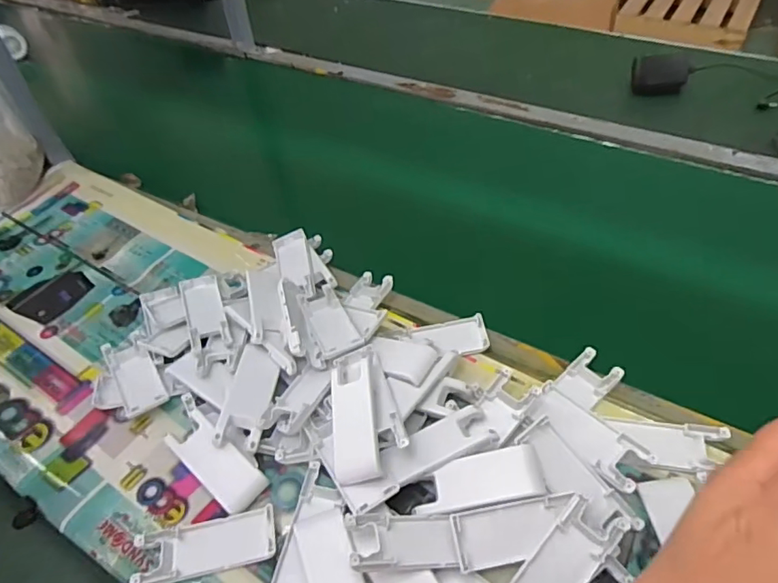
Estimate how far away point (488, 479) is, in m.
0.411
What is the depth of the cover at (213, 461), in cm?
46.7
